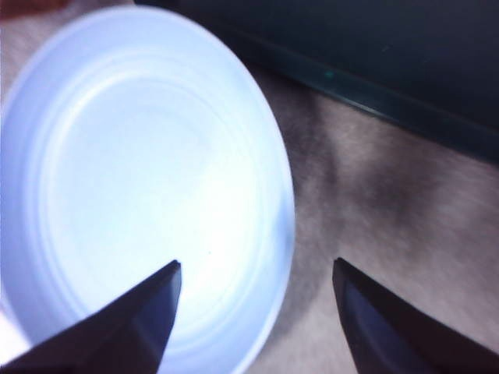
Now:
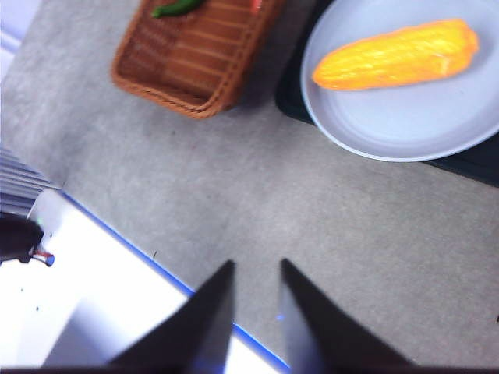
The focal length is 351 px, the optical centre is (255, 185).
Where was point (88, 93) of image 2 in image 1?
out of view
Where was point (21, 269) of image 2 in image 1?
out of view
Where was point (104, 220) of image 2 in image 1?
out of view
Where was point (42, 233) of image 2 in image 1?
out of view
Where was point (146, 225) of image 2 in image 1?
out of view
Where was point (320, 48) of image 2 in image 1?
out of view
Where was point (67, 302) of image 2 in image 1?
out of view
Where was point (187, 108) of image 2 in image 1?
out of view
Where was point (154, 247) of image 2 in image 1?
out of view
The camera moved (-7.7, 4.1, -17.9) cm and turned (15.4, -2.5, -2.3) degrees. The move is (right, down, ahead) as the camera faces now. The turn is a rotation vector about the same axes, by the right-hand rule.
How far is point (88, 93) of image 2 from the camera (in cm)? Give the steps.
Same point in image 1: out of view, so can't triangulate
Depth by eye ≈ 56.2 cm
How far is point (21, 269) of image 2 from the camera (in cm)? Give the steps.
Same point in image 1: out of view, so can't triangulate
Depth by eye ≈ 53.2 cm
